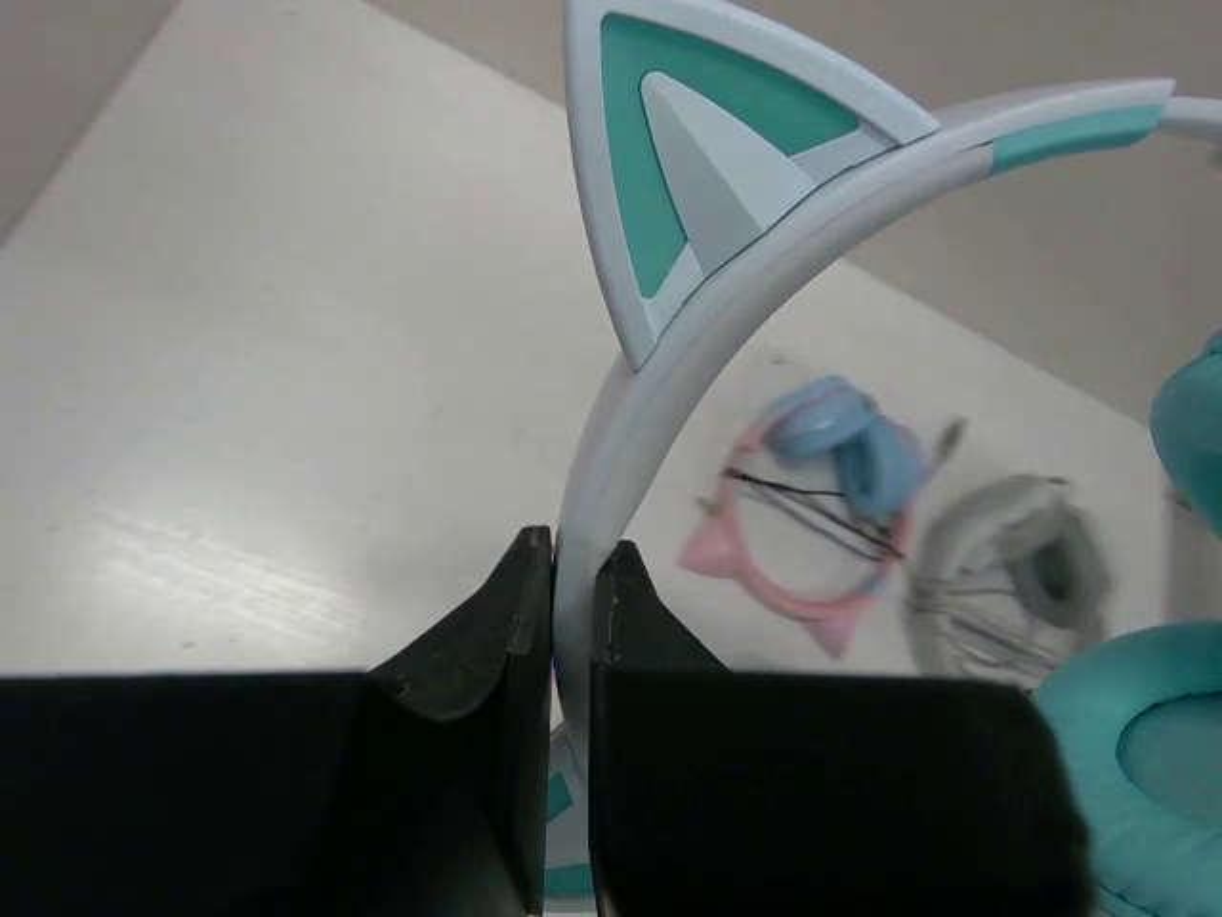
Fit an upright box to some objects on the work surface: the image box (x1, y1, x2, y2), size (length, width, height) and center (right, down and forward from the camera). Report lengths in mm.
1. pink blue cat-ear headphones: [680, 376, 928, 657]; [182, 178, 75]; [178, 46, 628] mm

